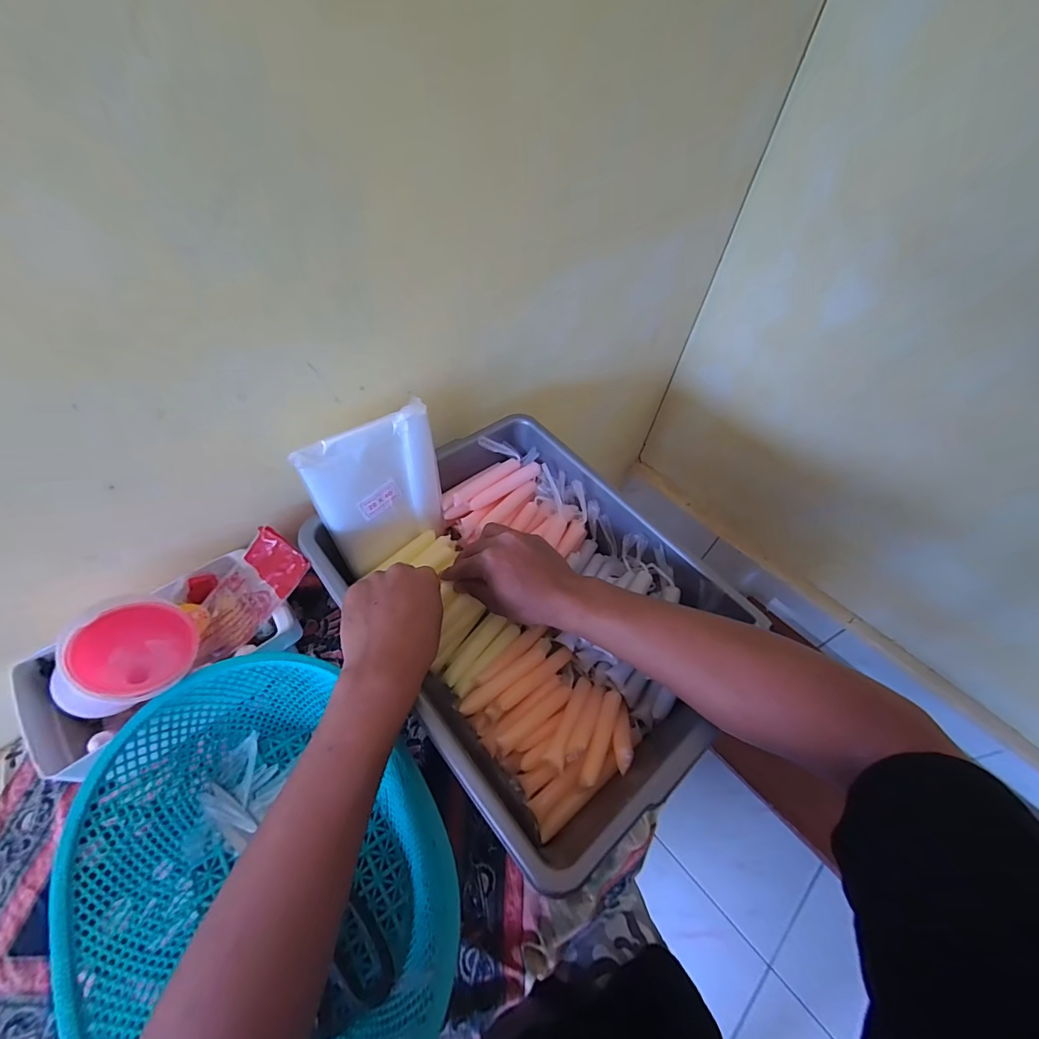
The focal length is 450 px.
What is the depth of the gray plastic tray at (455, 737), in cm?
46.4
